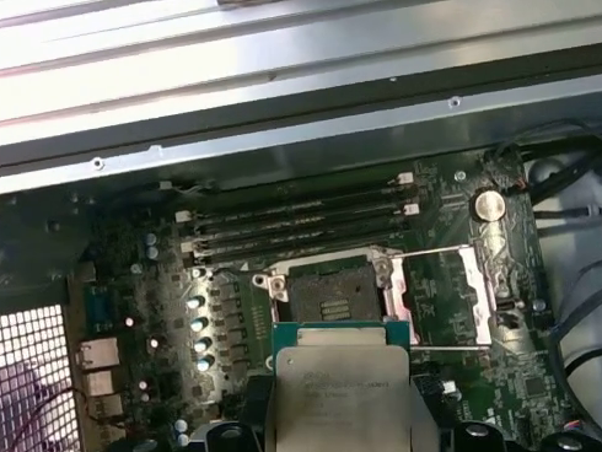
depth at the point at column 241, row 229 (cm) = 33.2
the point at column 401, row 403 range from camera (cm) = 15.5
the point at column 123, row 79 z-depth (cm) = 36.8
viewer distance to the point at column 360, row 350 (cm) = 15.8
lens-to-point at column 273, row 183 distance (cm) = 33.4
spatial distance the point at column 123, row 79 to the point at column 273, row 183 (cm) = 14.6
